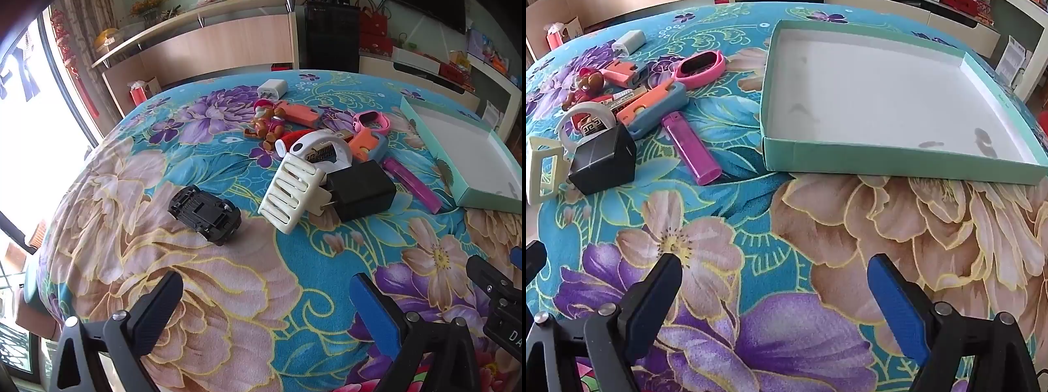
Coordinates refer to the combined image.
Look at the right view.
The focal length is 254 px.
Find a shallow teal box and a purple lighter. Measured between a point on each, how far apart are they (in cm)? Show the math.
Shallow teal box: at (898, 155), depth ≈ 15.0 cm
Purple lighter: at (690, 147), depth ≈ 18.0 cm
Gap in the image plane ≈ 14.2 cm
Depth gap = 18.0 − 15.0 = 3.0 cm
Distance = √(gap in the image plane² + depth gap²) = √(14.2² + 3.0²) = 14.5 cm
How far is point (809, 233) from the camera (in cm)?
15.0
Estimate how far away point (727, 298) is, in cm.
12.8
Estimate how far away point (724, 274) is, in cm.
13.6
